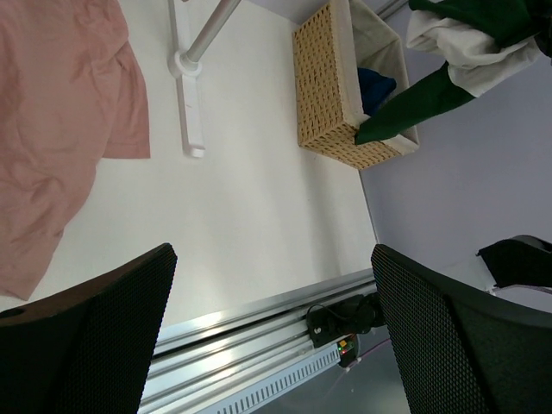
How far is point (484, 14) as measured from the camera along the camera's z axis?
0.497 metres

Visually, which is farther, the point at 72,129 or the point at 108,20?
the point at 108,20

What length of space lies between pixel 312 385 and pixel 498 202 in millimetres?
583

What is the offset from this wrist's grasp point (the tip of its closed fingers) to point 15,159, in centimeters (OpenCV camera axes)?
(-31.3, -8.1, 24.9)

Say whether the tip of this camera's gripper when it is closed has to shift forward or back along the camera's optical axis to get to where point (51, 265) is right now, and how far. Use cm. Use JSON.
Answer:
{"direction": "forward", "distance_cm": 27.8}

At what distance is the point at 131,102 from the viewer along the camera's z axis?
1.804 feet

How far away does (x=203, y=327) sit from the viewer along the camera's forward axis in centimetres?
54.1

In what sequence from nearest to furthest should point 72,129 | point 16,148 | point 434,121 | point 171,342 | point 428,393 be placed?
1. point 428,393
2. point 16,148
3. point 72,129
4. point 171,342
5. point 434,121

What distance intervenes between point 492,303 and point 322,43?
0.838m

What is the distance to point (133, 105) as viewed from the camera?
55.0 cm

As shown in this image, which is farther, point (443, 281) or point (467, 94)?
point (467, 94)

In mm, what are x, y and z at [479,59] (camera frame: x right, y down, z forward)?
(321, -240, 527)

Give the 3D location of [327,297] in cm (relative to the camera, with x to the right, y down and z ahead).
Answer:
(11.0, 19.4, 74.3)

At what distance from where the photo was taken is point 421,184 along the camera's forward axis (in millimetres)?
905

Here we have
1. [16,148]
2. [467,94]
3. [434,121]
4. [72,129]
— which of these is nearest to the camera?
[16,148]

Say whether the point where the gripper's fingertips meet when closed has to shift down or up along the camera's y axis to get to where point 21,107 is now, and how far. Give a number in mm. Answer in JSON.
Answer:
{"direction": "up", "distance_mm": 143}

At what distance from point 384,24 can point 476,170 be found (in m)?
0.448

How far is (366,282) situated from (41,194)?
0.710 m

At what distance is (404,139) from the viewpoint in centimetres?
79.8

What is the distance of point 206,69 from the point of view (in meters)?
0.677

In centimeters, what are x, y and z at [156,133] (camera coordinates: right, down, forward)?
(-20.5, -13.1, 57.0)

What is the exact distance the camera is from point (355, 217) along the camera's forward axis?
0.890 meters

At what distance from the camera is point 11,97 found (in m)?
0.395

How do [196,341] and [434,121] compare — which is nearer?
[196,341]

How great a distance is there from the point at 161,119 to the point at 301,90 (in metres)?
0.390

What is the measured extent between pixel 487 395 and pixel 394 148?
816mm

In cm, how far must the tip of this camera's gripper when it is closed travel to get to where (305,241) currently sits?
59.9
